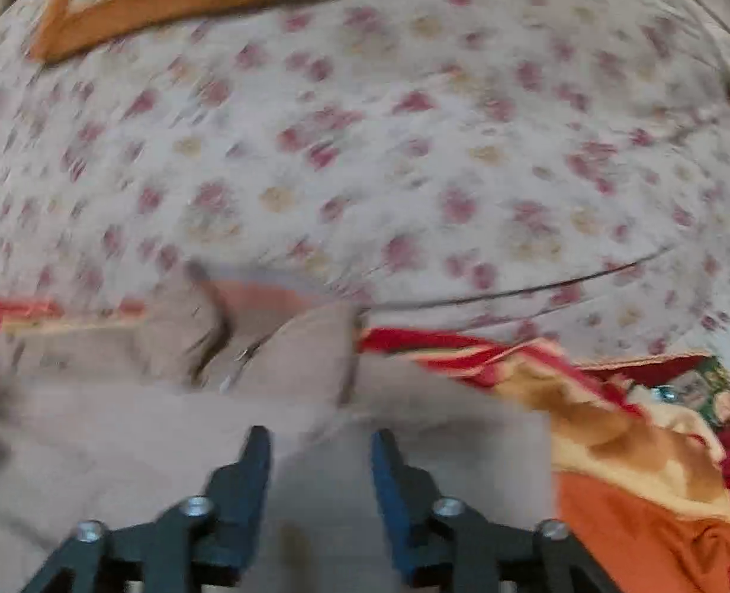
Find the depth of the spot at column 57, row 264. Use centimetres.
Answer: about 28.6 cm
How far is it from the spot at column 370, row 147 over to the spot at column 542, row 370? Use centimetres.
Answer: about 21.6 cm
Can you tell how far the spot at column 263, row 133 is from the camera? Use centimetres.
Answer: about 28.2 cm
